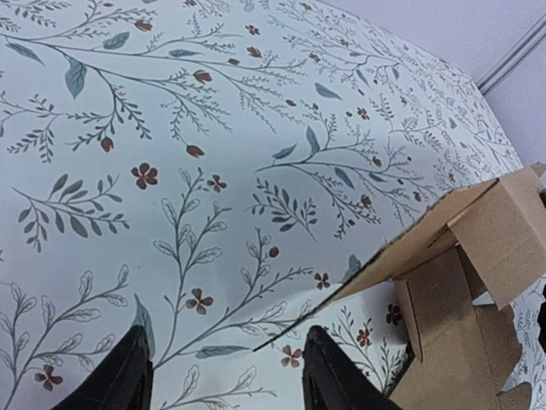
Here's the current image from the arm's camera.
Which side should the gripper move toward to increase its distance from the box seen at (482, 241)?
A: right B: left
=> B
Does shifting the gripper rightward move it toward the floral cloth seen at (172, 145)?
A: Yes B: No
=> B
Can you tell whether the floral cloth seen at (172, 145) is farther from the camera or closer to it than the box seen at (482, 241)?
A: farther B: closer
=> A
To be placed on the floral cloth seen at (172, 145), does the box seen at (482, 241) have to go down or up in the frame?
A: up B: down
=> A
